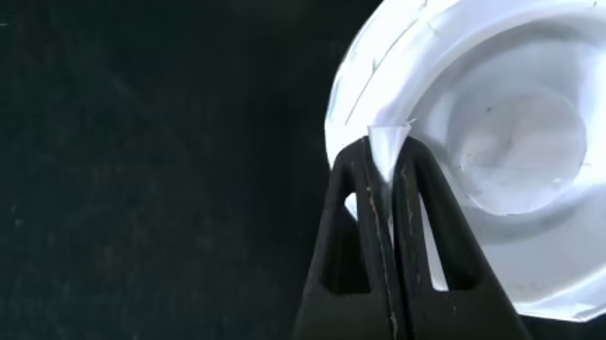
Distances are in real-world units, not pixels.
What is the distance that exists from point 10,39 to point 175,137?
51mm

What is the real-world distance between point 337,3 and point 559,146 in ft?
0.257

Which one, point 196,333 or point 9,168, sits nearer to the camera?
point 9,168

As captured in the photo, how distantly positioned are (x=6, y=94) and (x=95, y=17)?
3.7 centimetres

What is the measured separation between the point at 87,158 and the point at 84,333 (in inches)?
2.72

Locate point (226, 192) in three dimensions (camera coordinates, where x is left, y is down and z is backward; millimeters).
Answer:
(24, 7, -148)

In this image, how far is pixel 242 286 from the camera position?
16.2 centimetres

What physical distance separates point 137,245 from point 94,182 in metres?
0.025

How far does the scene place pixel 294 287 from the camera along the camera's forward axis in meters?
0.161

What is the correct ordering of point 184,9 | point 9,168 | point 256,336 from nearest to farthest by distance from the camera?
point 184,9
point 9,168
point 256,336

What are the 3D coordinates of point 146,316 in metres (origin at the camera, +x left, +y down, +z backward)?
(0.056, 0.053, -0.167)

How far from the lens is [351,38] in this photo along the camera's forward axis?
0.128m

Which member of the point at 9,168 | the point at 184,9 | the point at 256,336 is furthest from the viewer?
the point at 256,336

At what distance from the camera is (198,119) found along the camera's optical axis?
0.457 ft

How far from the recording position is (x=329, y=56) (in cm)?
13.0

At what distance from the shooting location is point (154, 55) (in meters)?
0.133

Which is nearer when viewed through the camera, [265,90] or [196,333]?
[265,90]

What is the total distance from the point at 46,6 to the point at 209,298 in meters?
0.104

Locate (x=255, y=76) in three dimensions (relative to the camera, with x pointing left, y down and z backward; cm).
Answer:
(1.3, -2.7, -13.4)

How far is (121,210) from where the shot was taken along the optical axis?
0.152m

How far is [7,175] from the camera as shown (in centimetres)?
14.9

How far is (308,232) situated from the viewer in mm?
153
